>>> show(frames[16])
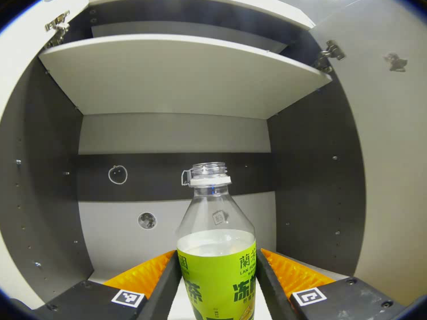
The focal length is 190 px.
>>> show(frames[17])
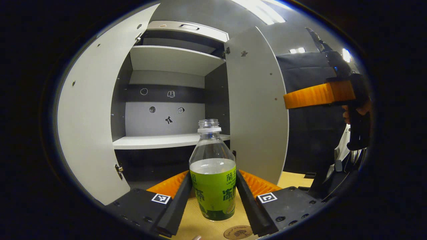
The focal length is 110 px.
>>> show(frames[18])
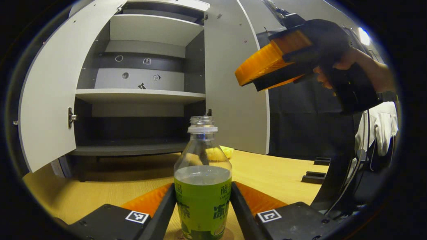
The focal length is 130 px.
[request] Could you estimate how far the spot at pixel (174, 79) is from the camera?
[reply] 699 millimetres
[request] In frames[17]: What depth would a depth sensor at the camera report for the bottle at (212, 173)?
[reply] 103 millimetres
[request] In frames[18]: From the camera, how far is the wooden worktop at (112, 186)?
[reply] 274 millimetres
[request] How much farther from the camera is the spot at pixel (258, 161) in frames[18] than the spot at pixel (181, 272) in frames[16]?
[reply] 449 millimetres
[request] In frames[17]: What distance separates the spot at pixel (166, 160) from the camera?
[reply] 556 millimetres
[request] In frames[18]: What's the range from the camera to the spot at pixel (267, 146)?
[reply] 292 millimetres
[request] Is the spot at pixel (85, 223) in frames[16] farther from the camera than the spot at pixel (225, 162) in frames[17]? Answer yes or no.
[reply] yes
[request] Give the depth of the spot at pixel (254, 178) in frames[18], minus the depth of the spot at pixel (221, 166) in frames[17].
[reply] 286 millimetres
